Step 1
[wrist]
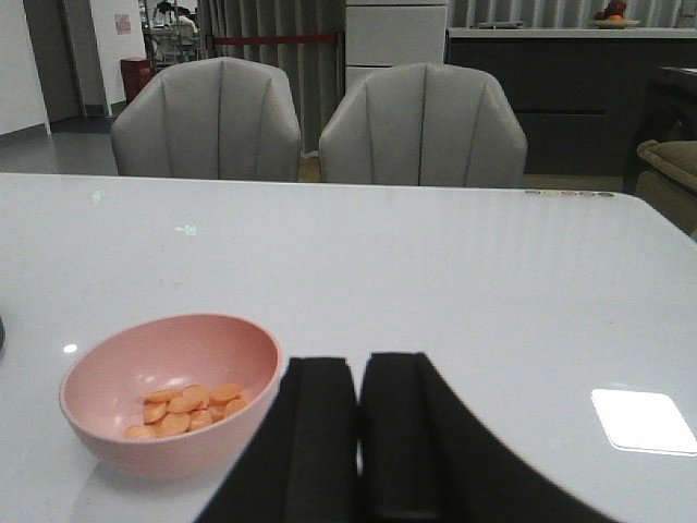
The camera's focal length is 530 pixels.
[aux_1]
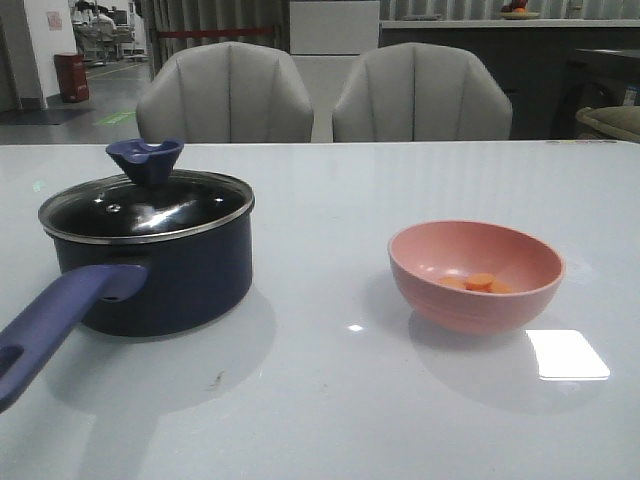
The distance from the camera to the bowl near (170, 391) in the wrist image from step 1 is 0.388 m.
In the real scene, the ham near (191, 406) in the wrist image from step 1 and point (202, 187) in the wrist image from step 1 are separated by 0.571 m, point to point.
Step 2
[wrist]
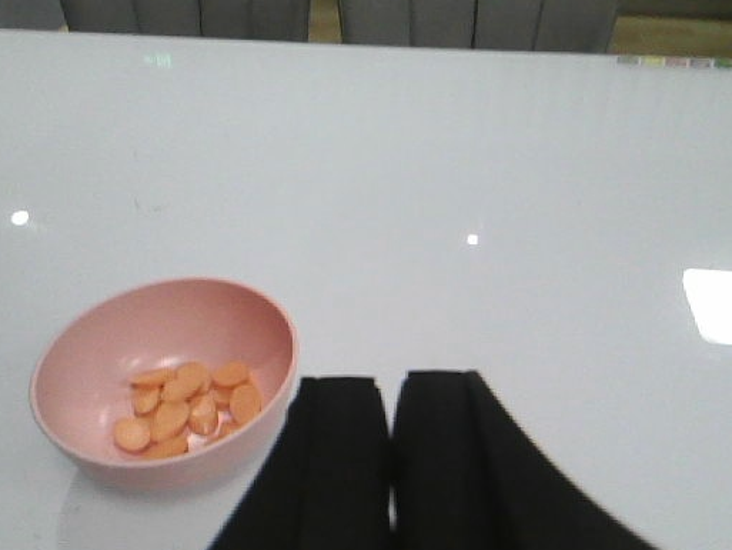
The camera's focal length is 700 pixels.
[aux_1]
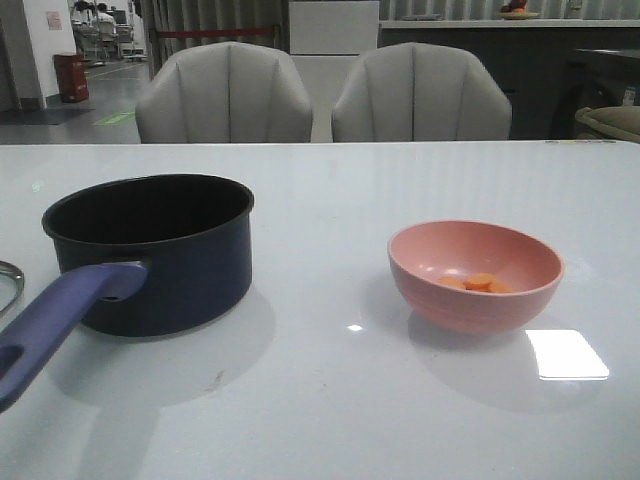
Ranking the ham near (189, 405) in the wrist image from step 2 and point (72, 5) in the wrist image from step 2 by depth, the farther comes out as point (72, 5) in the wrist image from step 2.
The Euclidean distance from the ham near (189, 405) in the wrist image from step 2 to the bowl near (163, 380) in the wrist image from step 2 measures 0.023 m.
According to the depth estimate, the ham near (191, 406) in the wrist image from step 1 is 0.375 m from the camera.
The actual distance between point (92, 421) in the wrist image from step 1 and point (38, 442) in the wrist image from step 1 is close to 0.053 m.
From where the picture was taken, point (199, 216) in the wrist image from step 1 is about 0.769 m away.
